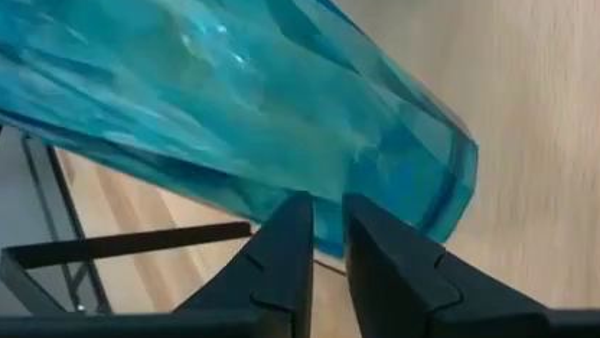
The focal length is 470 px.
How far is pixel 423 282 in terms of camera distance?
68mm

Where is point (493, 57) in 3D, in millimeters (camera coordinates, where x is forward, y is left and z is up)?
(189, -79, 46)

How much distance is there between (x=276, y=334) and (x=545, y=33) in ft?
0.59

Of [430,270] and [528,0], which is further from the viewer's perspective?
[528,0]

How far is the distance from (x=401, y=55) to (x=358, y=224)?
0.473ft

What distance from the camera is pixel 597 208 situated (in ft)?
0.55

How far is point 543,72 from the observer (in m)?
0.18

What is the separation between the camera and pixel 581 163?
16.9cm

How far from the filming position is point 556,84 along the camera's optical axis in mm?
174

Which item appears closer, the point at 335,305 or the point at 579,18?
the point at 579,18

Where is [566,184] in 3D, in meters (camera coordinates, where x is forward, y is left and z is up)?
(0.172, -0.097, -0.005)

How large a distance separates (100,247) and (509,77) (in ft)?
0.63

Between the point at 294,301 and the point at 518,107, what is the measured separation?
0.15 m

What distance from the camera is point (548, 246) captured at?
177mm

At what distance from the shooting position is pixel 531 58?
0.18 meters

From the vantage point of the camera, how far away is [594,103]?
6.53 inches

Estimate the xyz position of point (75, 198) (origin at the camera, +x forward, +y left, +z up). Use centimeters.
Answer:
(54.3, 26.1, -3.4)

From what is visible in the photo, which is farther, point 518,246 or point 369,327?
point 518,246

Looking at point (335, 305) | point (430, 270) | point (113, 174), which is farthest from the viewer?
point (113, 174)

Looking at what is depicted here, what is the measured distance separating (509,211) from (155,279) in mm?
335

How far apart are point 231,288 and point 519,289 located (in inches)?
6.05

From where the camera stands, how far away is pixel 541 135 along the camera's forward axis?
17.8 centimetres

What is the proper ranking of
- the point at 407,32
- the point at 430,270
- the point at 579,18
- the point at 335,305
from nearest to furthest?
the point at 430,270 → the point at 579,18 → the point at 407,32 → the point at 335,305
